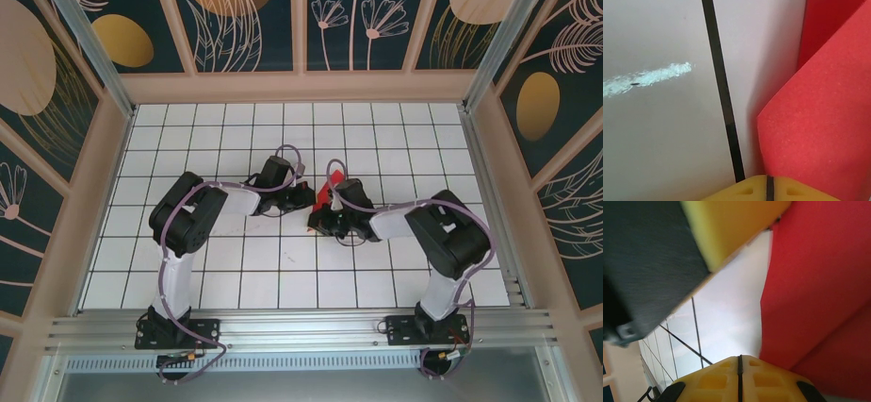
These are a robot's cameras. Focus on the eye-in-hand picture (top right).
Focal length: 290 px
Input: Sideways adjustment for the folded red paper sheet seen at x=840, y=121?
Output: 2.6 centimeters to the right
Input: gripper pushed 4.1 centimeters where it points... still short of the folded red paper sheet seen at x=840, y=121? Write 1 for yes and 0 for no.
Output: 0
